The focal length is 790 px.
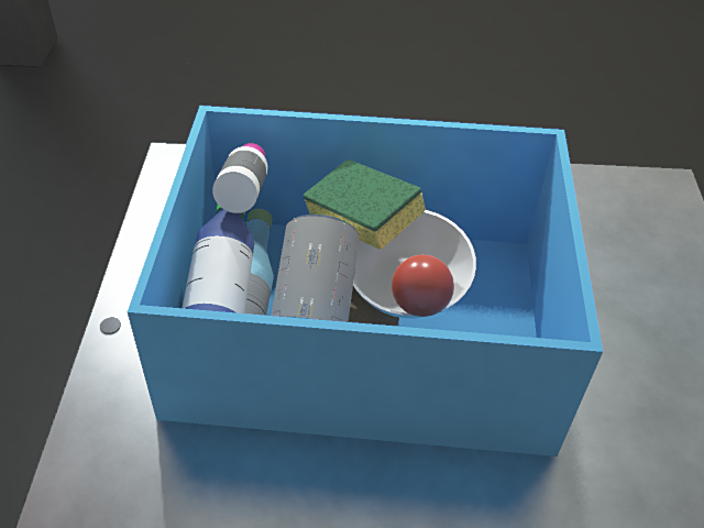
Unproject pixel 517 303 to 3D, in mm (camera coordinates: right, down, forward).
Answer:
(190, 45, 908)

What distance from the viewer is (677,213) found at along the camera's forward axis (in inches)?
40.36

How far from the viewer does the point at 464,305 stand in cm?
90.3

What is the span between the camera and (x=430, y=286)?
0.729 m

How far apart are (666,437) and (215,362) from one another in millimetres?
454

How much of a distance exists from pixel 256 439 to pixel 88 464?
0.536 ft

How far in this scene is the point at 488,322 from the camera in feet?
2.909

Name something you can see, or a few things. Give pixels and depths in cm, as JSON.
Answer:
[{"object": "can", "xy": [317, 268], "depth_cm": 73.5}, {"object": "bottle", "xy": [220, 265], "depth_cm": 75.9}, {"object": "sponge", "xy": [366, 201], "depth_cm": 80.7}]

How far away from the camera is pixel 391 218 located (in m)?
0.785

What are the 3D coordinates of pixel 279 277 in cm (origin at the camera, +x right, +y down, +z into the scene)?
(-6.9, 1.3, 75.2)

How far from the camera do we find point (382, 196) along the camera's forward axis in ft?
2.648

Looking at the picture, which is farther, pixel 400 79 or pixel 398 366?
pixel 400 79

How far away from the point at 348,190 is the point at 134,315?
0.888 feet

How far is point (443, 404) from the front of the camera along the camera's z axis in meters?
0.728

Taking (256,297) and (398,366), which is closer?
(398,366)

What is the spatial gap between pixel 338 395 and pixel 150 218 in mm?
398

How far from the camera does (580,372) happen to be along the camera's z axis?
0.676 meters
